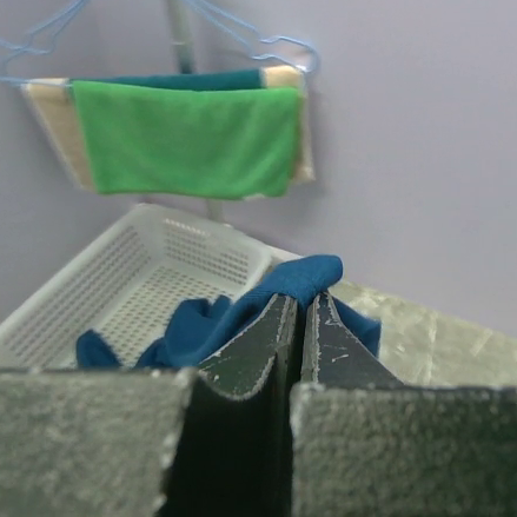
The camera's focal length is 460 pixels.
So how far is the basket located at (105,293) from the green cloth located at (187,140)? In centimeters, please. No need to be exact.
32cm

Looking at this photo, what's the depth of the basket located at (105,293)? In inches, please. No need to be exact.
Depth: 29in.

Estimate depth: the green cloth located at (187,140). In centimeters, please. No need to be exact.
It's roughly 61cm from the lens.

